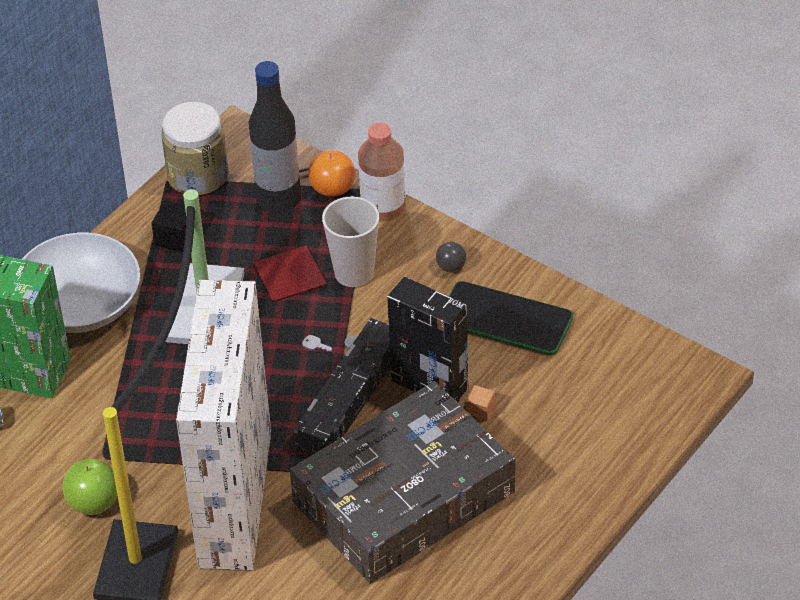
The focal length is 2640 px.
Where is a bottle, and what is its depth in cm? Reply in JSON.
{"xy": [273, 144], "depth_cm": 341.1}
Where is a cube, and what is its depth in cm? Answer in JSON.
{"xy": [480, 402], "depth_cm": 324.2}
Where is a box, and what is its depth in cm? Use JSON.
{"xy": [402, 481], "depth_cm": 311.5}
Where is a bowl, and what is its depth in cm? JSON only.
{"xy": [90, 278], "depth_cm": 343.2}
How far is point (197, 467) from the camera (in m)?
2.973
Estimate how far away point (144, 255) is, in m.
3.463
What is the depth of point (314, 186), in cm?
349.8
